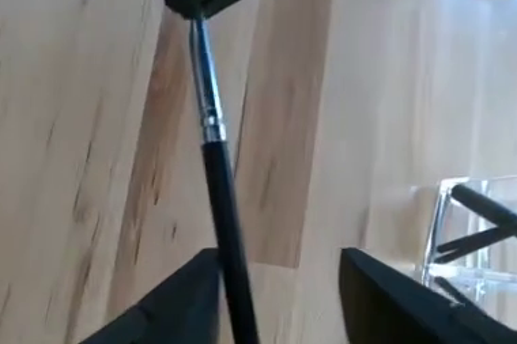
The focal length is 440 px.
In which direction and by how much should the end effector translate sideways to align with the slim black makeup brush at (459, 248)? Reply in plain English. -> 11.4 cm to the right, approximately.
Forward gap along the approach axis between gripper tips and the slim black makeup brush at (459, 248)? Reply in plain English. -> I'd say 13.2 cm.
